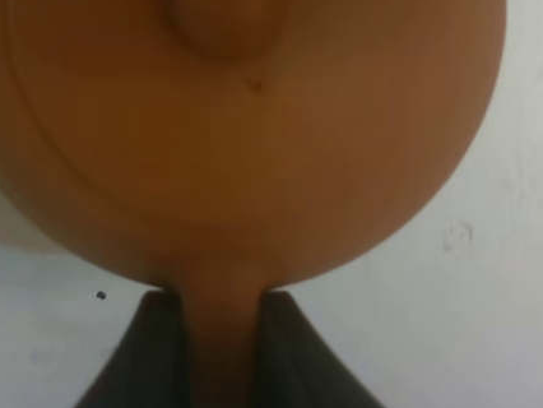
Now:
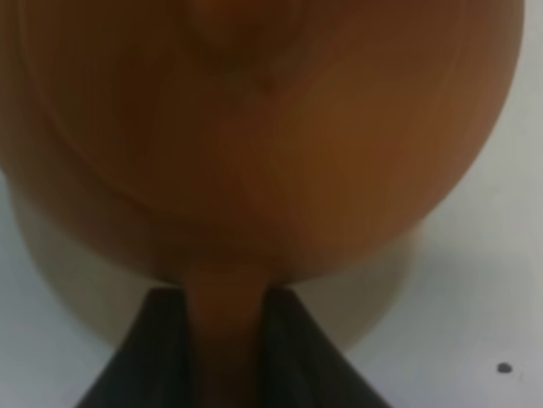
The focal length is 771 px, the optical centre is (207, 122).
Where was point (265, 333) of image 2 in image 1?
on the gripper
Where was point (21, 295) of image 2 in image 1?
out of view
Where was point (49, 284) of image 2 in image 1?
out of view
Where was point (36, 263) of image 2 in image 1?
out of view
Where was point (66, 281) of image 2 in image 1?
out of view
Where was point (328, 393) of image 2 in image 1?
on the gripper
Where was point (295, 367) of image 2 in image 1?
on the gripper
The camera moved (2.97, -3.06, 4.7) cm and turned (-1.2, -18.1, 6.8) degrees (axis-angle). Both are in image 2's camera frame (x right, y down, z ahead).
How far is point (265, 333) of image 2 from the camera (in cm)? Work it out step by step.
In image 1: it moves with the camera, so can't triangulate
Depth: about 10.4 cm
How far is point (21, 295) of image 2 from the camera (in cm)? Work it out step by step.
In image 1: out of view, so can't triangulate
Depth: about 22.9 cm
